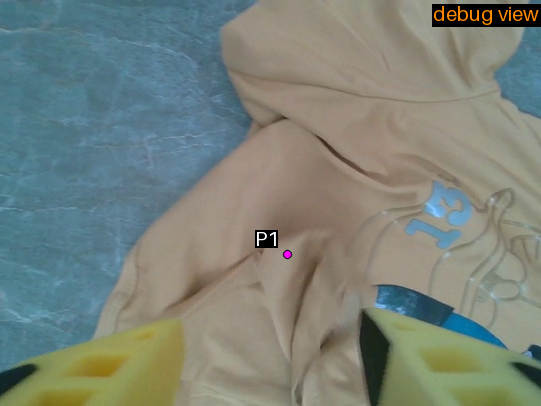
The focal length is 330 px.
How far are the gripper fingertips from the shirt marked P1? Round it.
Approximately 10 cm.
